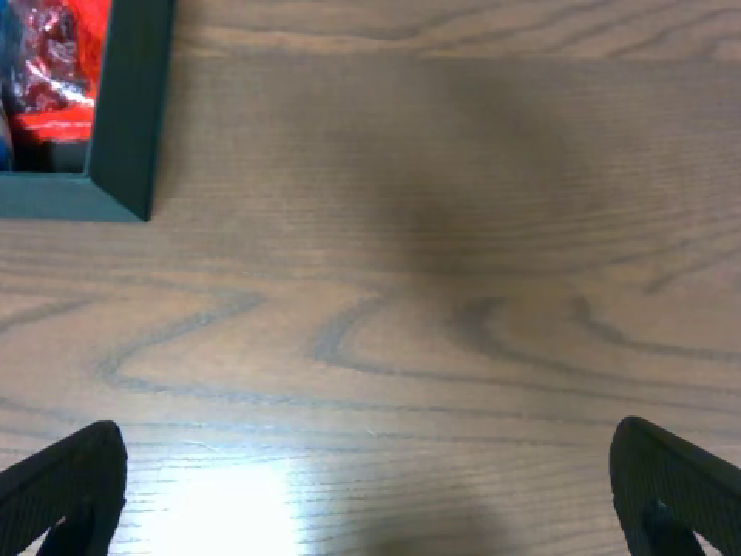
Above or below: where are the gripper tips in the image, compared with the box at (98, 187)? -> The gripper tips appear below the box at (98, 187) in the image.
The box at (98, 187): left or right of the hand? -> Left, no doubt.
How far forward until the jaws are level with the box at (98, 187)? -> It's 7.3 in.
